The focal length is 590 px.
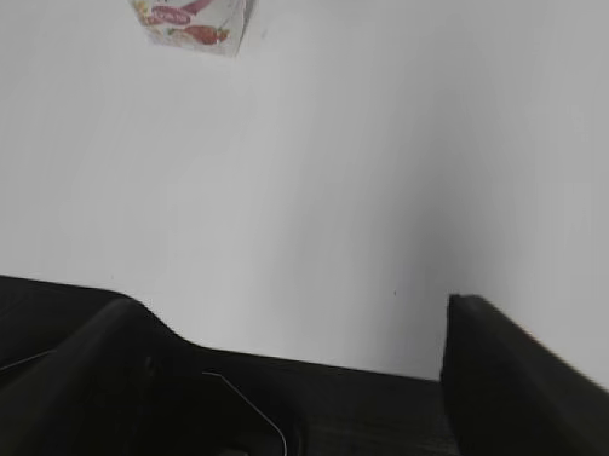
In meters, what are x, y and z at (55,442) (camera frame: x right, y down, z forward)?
(-0.033, 0.029, 0.081)

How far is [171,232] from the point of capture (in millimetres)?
341

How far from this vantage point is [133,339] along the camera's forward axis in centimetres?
11.3

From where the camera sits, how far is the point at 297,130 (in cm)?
34.8

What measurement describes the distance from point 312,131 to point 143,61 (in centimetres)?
11.1

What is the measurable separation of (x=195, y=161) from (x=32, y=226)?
0.101 metres

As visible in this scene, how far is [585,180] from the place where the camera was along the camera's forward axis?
337mm

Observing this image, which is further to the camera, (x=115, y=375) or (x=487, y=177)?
(x=487, y=177)

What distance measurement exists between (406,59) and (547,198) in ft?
0.375

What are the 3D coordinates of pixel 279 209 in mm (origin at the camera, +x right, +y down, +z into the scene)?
(-15, -10, 341)

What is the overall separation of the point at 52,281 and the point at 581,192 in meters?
0.303

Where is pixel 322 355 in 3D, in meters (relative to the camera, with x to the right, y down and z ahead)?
(0.010, 0.070, 0.328)

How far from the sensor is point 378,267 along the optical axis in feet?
1.095

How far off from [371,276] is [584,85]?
166 millimetres

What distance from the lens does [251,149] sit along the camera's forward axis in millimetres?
347

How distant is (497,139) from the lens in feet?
1.123

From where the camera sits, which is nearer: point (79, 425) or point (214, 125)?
point (79, 425)

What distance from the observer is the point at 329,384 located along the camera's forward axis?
0.971 m

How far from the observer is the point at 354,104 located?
1.144ft

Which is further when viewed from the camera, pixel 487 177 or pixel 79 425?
pixel 487 177
